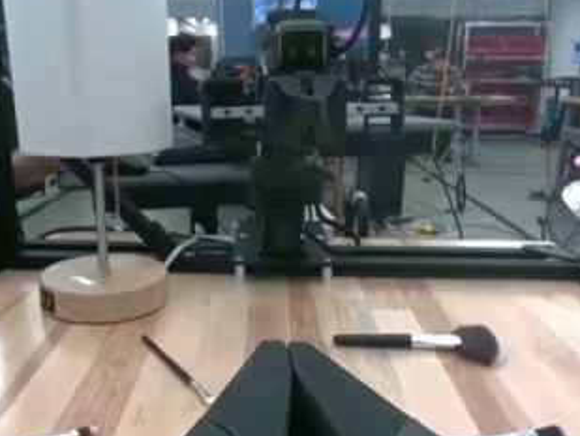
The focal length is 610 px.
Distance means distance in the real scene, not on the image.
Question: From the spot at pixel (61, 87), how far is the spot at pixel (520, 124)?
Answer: approx. 470.3 centimeters

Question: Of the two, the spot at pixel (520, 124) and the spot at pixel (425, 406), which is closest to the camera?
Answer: the spot at pixel (425, 406)

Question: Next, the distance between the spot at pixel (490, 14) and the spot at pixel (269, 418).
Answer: approx. 502.6 centimeters

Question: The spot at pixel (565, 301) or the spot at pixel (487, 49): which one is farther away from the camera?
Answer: the spot at pixel (487, 49)

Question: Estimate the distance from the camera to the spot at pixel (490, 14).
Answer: approx. 465.6 centimeters

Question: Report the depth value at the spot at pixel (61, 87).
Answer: approx. 54.2 centimeters

